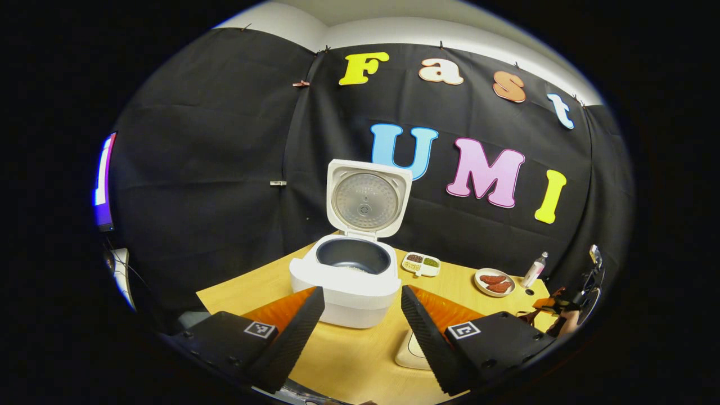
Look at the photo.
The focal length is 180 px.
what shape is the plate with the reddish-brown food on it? round
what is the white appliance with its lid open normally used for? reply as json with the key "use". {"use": "cooking rice"}
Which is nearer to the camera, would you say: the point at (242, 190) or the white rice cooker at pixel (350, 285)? white rice cooker at pixel (350, 285)
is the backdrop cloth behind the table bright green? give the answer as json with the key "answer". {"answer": "no"}
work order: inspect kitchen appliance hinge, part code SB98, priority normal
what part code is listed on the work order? SB98
